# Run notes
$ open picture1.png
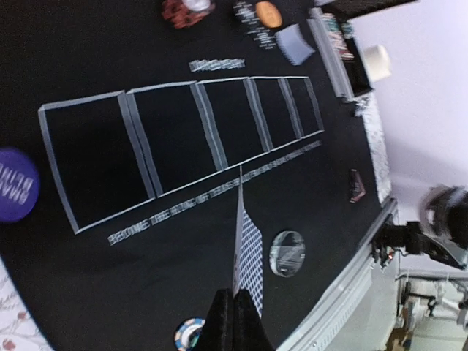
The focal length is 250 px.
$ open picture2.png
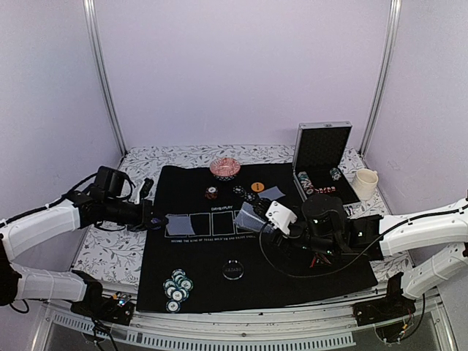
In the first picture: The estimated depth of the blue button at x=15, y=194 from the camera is 11.9 centimeters.
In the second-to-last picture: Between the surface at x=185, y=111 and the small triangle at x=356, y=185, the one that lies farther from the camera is the small triangle at x=356, y=185.
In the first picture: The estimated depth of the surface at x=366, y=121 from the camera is 57.2 centimeters.
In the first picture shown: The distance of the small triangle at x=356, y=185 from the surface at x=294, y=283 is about 25.2 centimeters.
